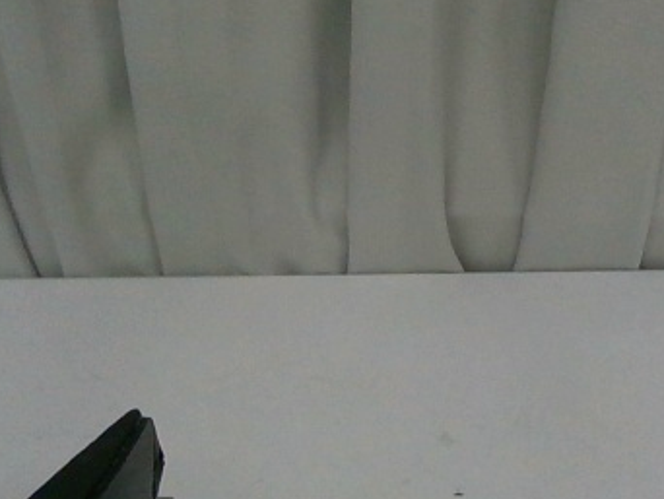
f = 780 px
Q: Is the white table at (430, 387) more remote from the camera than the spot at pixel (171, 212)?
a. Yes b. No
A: b. No
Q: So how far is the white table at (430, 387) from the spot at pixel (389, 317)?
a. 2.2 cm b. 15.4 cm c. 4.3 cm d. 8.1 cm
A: d. 8.1 cm
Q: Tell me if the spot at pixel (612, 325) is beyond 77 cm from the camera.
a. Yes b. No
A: b. No
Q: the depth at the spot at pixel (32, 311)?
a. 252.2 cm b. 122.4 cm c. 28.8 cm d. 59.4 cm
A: d. 59.4 cm
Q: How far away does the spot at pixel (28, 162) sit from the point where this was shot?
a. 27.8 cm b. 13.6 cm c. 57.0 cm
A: c. 57.0 cm
